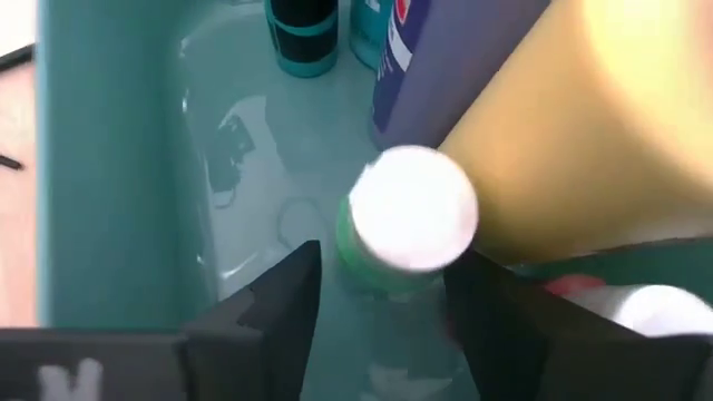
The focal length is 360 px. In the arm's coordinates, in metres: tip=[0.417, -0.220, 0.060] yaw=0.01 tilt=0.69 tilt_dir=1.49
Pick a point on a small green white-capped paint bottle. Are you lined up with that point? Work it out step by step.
Small green white-capped paint bottle: at (407, 224)
Where the gripper would land, going straight down: (388, 264)
Offset right in the picture ≈ -0.002 m
Offset up in the picture ≈ 0.002 m
Picture right, in the arm's axes = (cos(yaw), sin(yaw)) = (cos(0.01), sin(0.01)) = (1.000, 0.010)
Picture up, in the arm's axes = (-sin(yaw), cos(yaw)) = (-0.010, 1.000)
Move = offset right * picture right + offset up * picture up = -0.002 * (1.000, 0.010) + 0.002 * (-0.010, 1.000) = (-0.002, 0.002) m
Goal = tip + move = (0.417, -0.220) + (-0.002, 0.002) = (0.415, -0.218) m
Length of the move = sqrt((-0.002)^2 + 0.002^2) = 0.003 m
Lined up (within 0.02 m)? 0.003 < 0.02, so yes
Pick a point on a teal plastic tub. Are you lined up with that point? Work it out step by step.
Teal plastic tub: at (113, 167)
Where the gripper would land, going straight down: (388, 264)
Offset right in the picture ≈ -0.094 m
Offset up in the picture ≈ 0.033 m
Picture right, in the arm's axes = (cos(yaw), sin(yaw)) = (cos(0.01), sin(0.01)) = (1.000, 0.010)
Picture up, in the arm's axes = (-sin(yaw), cos(yaw)) = (-0.010, 1.000)
Move = offset right * picture right + offset up * picture up = -0.094 * (1.000, 0.010) + 0.033 * (-0.010, 1.000) = (-0.094, 0.032) m
Goal = tip + move = (0.417, -0.220) + (-0.094, 0.032) = (0.323, -0.188) m
Length of the move = sqrt((-0.094)^2 + 0.032^2) = 0.099 m
Lined up (within 0.02 m)? 0.099 >= 0.02, so no
